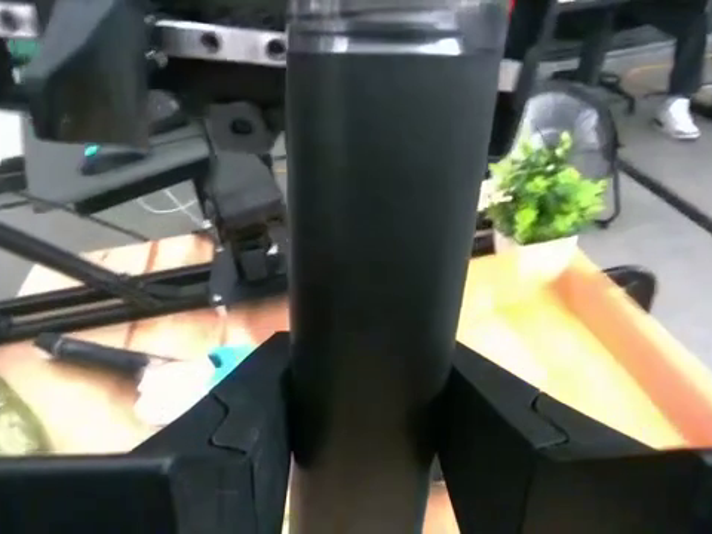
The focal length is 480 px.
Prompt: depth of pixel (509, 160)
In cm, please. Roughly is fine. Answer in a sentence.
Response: The range from the camera to pixel (509, 160) is 55 cm.

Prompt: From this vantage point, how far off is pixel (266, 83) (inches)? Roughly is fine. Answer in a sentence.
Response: From the lens, pixel (266, 83) is about 6 in away.

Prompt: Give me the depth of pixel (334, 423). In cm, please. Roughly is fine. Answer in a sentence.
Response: Relative to the camera, pixel (334, 423) sits at a depth of 8 cm.

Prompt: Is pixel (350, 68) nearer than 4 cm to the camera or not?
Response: nope

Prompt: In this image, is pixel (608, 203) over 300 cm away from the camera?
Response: nope

